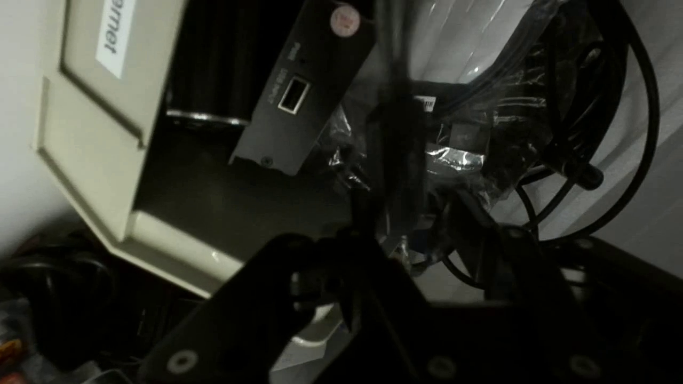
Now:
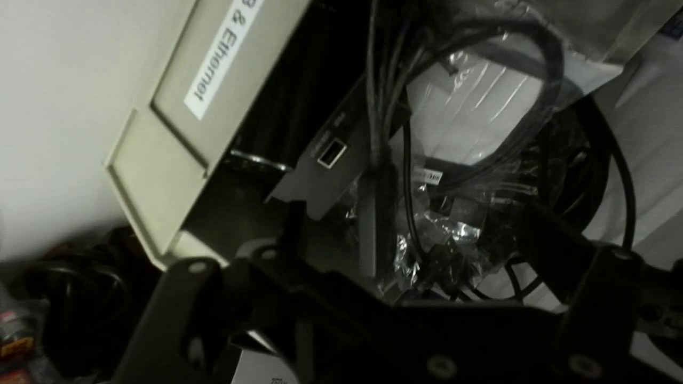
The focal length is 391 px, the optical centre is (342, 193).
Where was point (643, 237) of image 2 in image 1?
[667, 135]
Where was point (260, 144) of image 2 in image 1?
[201, 98]
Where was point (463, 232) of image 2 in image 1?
[465, 161]
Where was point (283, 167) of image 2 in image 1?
[235, 122]
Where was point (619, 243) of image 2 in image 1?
[640, 146]
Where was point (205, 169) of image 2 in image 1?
[139, 139]
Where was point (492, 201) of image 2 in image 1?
[495, 121]
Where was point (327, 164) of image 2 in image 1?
[291, 109]
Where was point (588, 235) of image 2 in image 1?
[608, 141]
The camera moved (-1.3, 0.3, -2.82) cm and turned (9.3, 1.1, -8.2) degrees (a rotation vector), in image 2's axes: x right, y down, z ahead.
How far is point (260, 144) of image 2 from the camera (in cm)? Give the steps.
In image 1: (201, 98)
Lens distortion: small
With the camera's turn undone = (201, 98) rotated by (-9.3, -1.1, 8.2) degrees = (207, 144)
Disparity in x = 207 - 260 = -53 px
Pixels from centre = 207 - 342 = -135 px
Depth = (focal length * move right - pixels from centre * move ahead) / disparity = (391 * (-1.3) - (-135) * (-2.82)) / (-53) = (-508.3 - 380.7) / (-53) = -889 / (-53) = 16.8 cm
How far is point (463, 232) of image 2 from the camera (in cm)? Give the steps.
In image 1: (465, 161)
Lens distortion: small
With the camera's turn undone = (465, 161) rotated by (-9.3, -1.1, 8.2) degrees = (456, 242)
Disparity in y = 242 - 232 = 10 px
Pixels from centre = 242 - 193 = 49 px
Depth = (focal length * move down - pixels from centre * move ahead) / disparity = (391 * 0.3 - 49 * (-2.82)) / 10 = (117.3 - (-138.18)) / 10 = 255.48 / 10 = 25.5 cm
